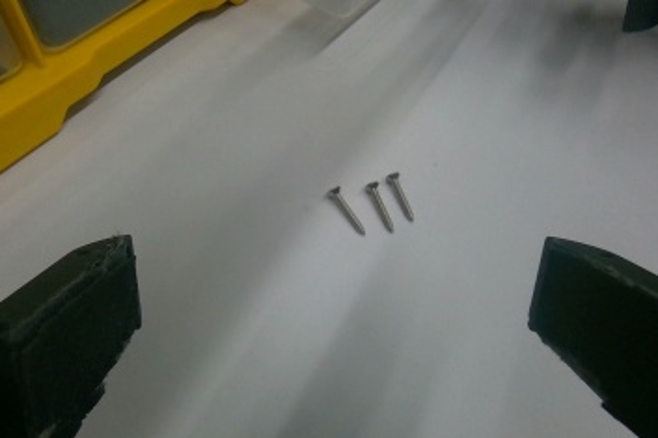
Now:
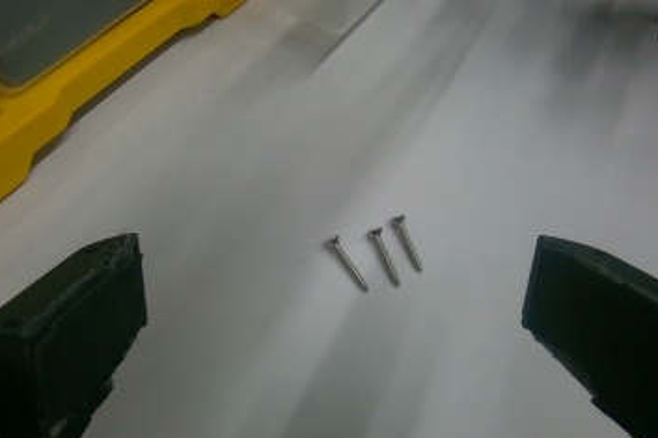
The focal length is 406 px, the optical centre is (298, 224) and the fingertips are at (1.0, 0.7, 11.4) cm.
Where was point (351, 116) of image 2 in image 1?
[351, 92]
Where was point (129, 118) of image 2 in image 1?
[153, 84]
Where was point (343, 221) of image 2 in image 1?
[343, 176]
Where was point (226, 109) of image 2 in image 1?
[239, 81]
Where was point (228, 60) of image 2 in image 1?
[241, 41]
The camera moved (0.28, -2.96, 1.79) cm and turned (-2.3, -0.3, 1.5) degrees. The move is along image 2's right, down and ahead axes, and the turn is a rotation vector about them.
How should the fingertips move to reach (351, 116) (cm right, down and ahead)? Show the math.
In image 1: (351, 92)
Lens distortion: small
With the camera's turn undone = (351, 92) rotated by (2.3, 0.3, -1.5) degrees = (350, 72)
Shift in y = 72 - 116 = -44 px
Pixels from centre = 72 - 224 = -152 px
Depth = (focal length * move down - pixels from centre * move ahead) / shift = (406 * (-2.96) - (-152) * 1.79) / (-44) = (-1201.76 - (-272.08)) / (-44) = -929.68 / (-44) = 21.1 cm
Right of the camera = (x - centre x) * depth / focal length = (351 - 298) * 21.1 / 406 = 2.8 cm
Down from the camera = (y - centre y) * depth / focal length = (116 - 224) * 21.1 / 406 = -5.6 cm
Offset = (right, down, depth) - fingertips = (2.8, -5.6, 21.1) - (1.0, 0.7, 11.4) = (1.8, -6.3, 9.7) cm
Between the fingers? no
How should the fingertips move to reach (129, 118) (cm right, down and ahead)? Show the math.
In image 1: (153, 84)
Lens distortion: small
With the camera's turn undone = (153, 84) rotated by (2.3, 0.3, -1.5) degrees = (149, 70)
Shift in y = 70 - 118 = -48 px
Pixels from centre = 70 - 224 = -154 px
Depth = (focal length * move down - pixels from centre * move ahead) / shift = (406 * (-2.96) - (-154) * 1.79) / (-48) = (-1201.76 - (-275.66)) / (-48) = -926.1 / (-48) = 19.3 cm
Right of the camera = (x - centre x) * depth / focal length = (129 - 298) * 19.3 / 406 = -8.0 cm
Down from the camera = (y - centre y) * depth / focal length = (118 - 224) * 19.3 / 406 = -5.0 cm
Offset = (right, down, depth) - fingertips = (-8.0, -5.0, 19.3) - (1.0, 0.7, 11.4) = (-9.0, -5.7, 7.9) cm
Between the fingers? no
